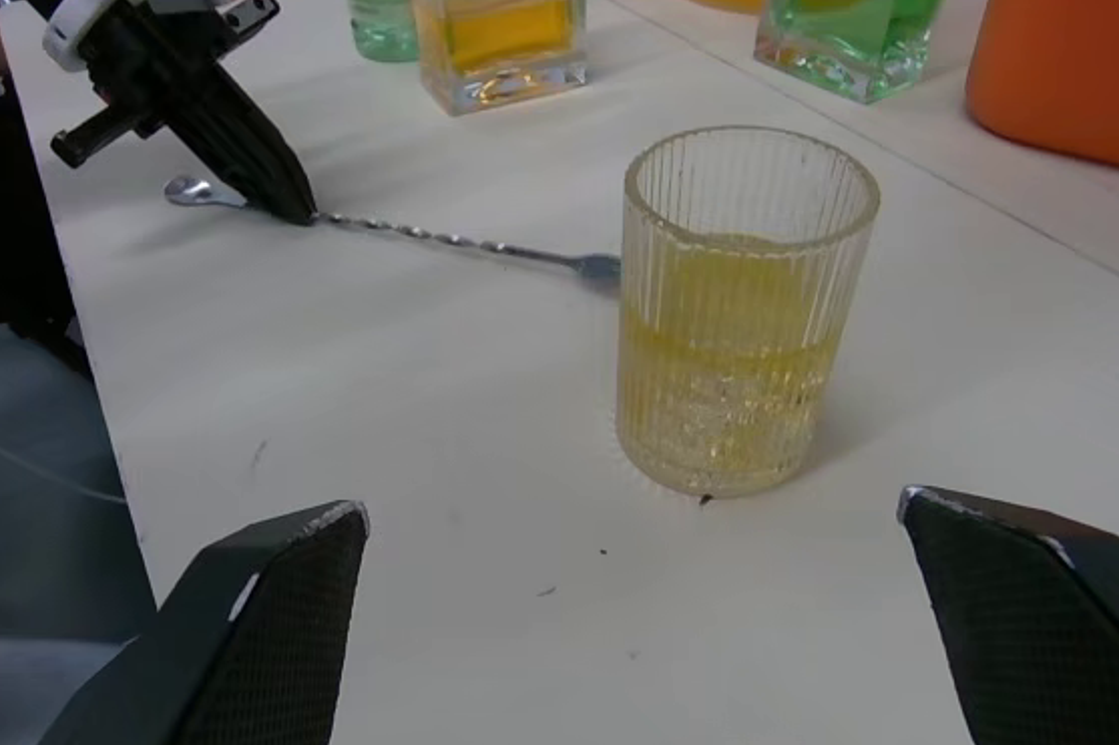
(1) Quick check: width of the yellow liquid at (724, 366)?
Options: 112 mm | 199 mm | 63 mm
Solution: 63 mm
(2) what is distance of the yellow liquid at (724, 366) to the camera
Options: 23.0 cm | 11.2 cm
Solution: 23.0 cm
